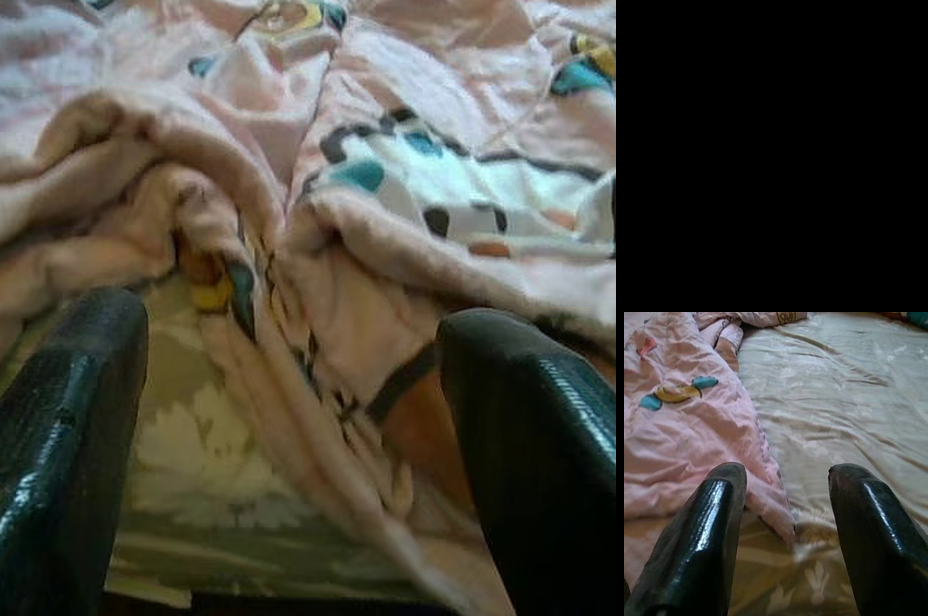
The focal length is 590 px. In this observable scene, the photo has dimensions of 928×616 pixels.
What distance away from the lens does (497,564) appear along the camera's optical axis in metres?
0.085

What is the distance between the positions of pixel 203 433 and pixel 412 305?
4.82 inches

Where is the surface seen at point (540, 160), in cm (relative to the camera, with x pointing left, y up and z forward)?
(-14.8, 9.4, 38.5)

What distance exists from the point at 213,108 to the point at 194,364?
152 mm

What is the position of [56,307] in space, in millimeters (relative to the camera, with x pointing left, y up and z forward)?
(132, 0, 292)

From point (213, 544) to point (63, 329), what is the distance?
28.6cm

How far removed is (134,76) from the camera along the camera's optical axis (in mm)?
401

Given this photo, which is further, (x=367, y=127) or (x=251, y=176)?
(x=367, y=127)

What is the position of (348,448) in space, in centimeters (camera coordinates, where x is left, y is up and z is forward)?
(-1.8, -6.5, 27.7)

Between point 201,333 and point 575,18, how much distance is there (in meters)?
0.394

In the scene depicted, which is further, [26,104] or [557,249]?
[26,104]

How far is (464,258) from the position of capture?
270mm

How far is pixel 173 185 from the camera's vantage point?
285mm

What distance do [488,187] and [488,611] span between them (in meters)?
0.235

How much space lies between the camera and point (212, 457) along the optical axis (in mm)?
298

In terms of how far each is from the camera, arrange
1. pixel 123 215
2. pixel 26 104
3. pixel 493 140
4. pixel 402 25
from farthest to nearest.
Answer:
1. pixel 402 25
2. pixel 493 140
3. pixel 26 104
4. pixel 123 215

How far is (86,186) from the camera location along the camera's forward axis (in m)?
0.287

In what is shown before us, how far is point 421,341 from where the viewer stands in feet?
0.908

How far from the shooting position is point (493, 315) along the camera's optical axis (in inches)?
3.95

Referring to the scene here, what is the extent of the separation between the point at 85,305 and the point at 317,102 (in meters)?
0.323

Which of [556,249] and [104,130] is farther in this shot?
[556,249]

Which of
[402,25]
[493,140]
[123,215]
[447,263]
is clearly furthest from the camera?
[402,25]

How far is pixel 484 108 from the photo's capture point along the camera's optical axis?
42.4cm
